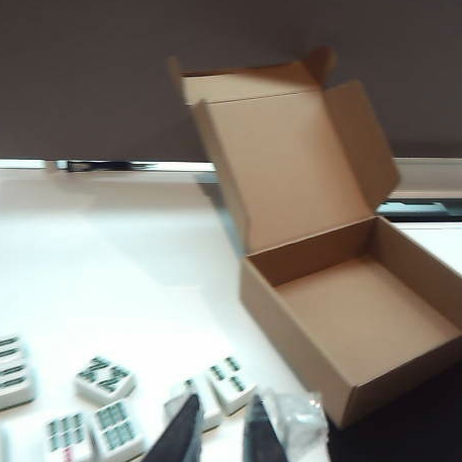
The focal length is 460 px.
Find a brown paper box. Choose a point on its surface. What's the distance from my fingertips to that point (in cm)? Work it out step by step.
Where the fingertips would meet: pixel (224, 413), depth ≈ 9.5 cm
Brown paper box: pixel (365, 313), depth ≈ 52.0 cm
Ahead = object depth − fingertip depth = 52.0 − 9.5 = 42.5 cm
Right of the fingertips ≈ 11.8 cm
Down from the fingertips ≈ 5.7 cm
Total distance = √(ahead² + right² + down²) = √(42.5² + 11.8² + 5.7²) = 44.5 cm
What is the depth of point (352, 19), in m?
0.608
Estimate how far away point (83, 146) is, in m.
0.675
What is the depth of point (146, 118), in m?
0.661
